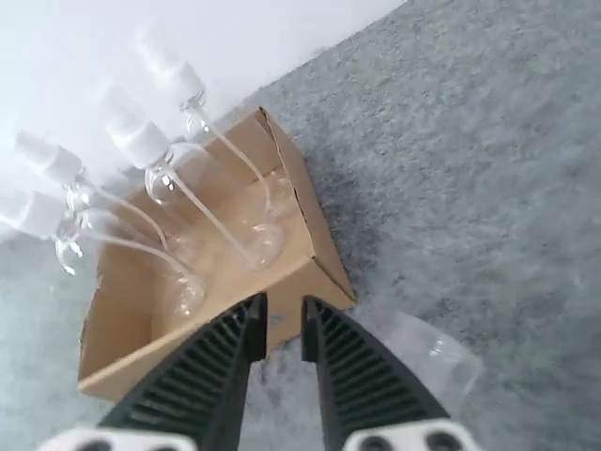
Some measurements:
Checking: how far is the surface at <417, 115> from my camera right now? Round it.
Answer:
It's about 30 cm away.
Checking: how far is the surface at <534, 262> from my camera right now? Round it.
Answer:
It's about 20 cm away.
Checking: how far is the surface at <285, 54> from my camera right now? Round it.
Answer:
It's about 42 cm away.
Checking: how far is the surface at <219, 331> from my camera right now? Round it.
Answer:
It's about 11 cm away.
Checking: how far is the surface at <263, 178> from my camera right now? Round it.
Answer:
It's about 34 cm away.
